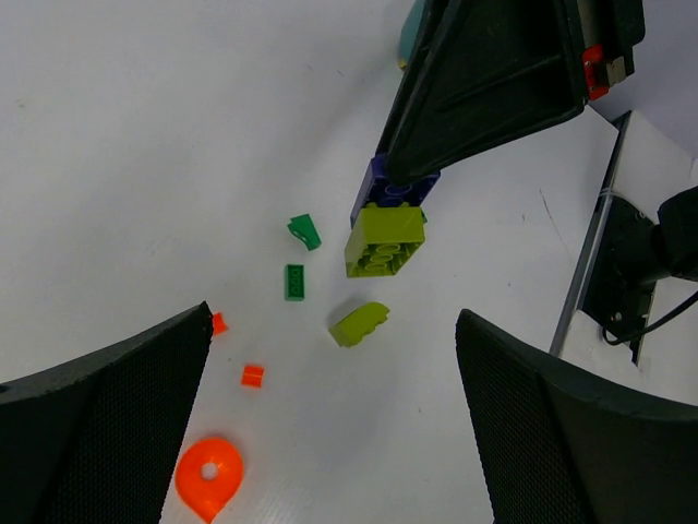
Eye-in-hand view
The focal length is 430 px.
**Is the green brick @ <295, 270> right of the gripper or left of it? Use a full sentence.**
Relative to the gripper, the green brick @ <295, 270> is on the left.

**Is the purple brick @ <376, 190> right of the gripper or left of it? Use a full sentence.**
Relative to the gripper, the purple brick @ <376, 190> is on the right.

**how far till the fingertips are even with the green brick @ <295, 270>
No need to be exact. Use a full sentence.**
Counting only the direction the gripper points, the green brick @ <295, 270> is ahead of the jaw tips by 16 centimetres.

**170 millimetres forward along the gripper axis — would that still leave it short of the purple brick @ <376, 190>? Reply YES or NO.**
NO

